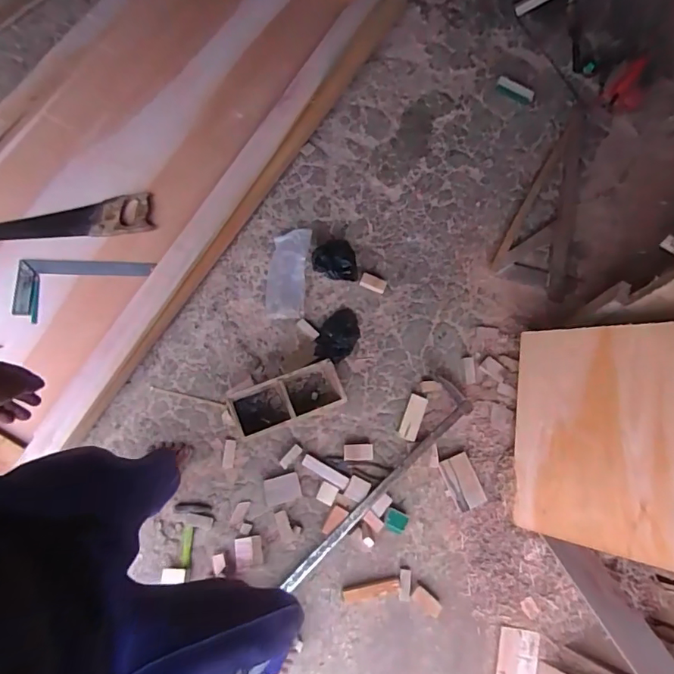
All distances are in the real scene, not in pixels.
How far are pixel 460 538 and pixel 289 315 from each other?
30.65 inches

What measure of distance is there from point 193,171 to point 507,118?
3.526 feet

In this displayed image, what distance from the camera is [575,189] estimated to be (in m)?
1.66

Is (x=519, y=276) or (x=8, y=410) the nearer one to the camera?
(x=8, y=410)

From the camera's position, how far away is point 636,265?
4.875 feet

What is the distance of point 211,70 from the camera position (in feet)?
5.03

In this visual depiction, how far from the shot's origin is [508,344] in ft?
4.77

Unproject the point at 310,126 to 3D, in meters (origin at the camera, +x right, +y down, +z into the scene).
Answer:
(-0.084, -0.675, 1.546)

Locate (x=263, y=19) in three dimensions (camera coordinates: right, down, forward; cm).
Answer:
(-24.7, -106.4, 161.6)

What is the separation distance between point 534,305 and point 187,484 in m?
1.14

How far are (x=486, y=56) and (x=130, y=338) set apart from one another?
1.57m

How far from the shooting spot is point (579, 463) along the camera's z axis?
1200 millimetres

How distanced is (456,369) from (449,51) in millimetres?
1168

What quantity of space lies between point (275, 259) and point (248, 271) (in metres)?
0.09

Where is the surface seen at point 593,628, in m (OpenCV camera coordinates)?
(0.653, 0.742, 1.229)

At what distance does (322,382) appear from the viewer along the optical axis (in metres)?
1.36

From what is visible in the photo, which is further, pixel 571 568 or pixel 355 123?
pixel 355 123

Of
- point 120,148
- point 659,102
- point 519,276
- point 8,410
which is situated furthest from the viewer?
point 659,102

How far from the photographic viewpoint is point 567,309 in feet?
4.79

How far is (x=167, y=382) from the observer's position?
4.363 feet

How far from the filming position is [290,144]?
1.51 m

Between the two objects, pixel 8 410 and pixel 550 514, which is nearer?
pixel 8 410

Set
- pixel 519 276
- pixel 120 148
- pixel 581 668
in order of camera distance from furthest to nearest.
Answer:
pixel 519 276 > pixel 120 148 > pixel 581 668
